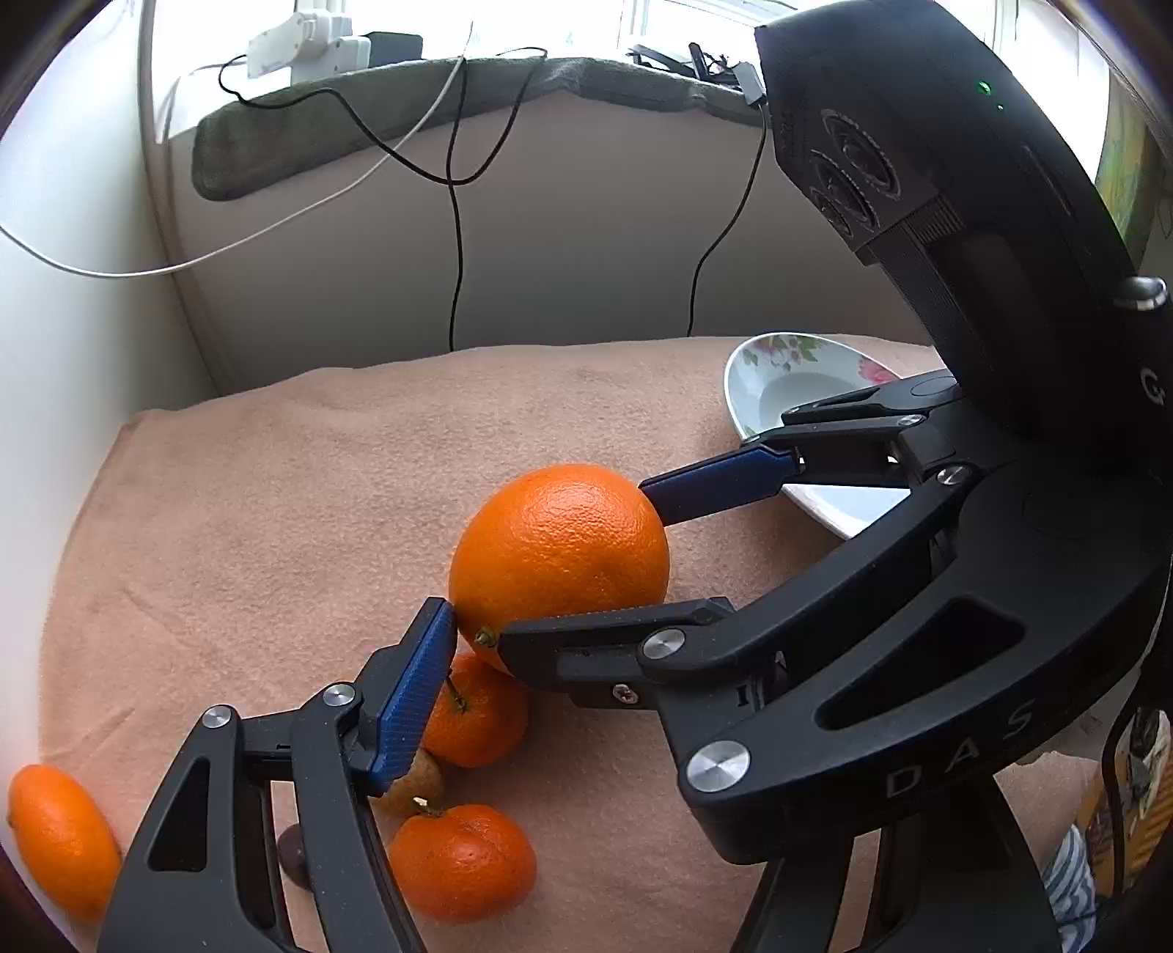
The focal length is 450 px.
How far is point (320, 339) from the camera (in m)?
0.350
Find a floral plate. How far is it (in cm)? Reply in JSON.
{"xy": [776, 372], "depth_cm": 24.8}
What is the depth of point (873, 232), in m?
0.072
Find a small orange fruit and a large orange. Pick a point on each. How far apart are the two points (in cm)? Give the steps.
Small orange fruit: at (462, 865), depth ≈ 7.9 cm
Large orange: at (568, 541), depth ≈ 11.3 cm
Difference across the image ≈ 8.4 cm
Depth difference = 11.3 - 7.9 = 3.4 cm
Distance = √(difference across the image² + depth difference²) = √(8.4² + 3.4²) = 9.1 cm
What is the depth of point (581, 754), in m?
0.131
